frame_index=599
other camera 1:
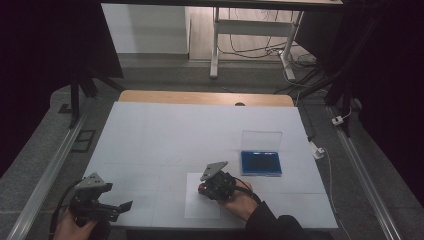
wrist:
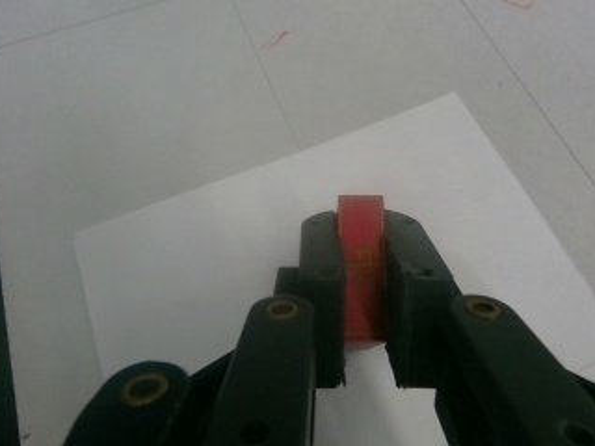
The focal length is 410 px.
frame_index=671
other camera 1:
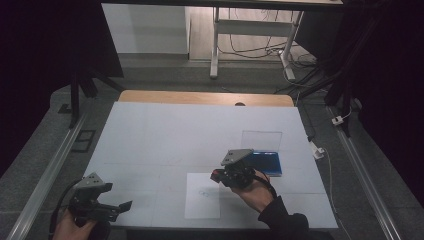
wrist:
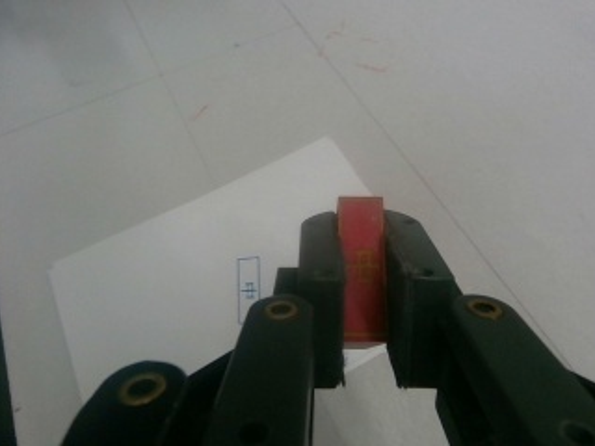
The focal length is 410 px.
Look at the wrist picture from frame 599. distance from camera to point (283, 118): 15 cm
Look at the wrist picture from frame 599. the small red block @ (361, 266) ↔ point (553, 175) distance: 9 cm
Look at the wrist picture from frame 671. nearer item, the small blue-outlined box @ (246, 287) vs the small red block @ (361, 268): The small red block
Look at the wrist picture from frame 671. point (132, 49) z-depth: 26 cm
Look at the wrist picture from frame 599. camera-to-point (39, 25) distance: 17 cm
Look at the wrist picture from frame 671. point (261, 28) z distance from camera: 26 cm
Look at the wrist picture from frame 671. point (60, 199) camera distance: 21 cm
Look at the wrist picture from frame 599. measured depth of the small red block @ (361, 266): 9 cm
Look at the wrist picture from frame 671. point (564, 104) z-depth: 21 cm
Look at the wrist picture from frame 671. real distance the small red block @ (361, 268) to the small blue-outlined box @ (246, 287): 10 cm
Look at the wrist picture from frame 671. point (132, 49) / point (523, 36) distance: 24 cm
